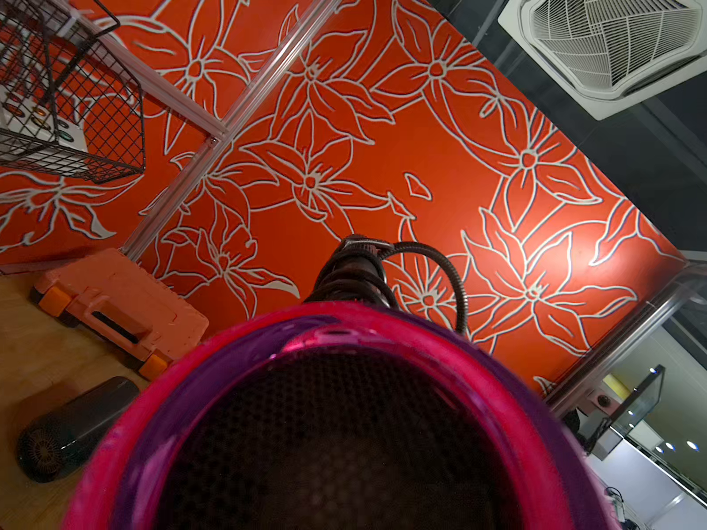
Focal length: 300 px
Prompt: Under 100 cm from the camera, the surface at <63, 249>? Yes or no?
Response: Yes.

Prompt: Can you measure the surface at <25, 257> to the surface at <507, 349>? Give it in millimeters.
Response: Roughly 1041 mm in a straight line.

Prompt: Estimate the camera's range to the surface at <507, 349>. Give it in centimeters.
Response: Looks like 77.2 cm.

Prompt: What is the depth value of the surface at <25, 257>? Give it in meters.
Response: I'd say 0.507 m.

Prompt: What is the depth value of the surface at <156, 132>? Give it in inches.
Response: About 22.1 in.

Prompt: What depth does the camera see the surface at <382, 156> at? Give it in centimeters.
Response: 73.0 cm or so.

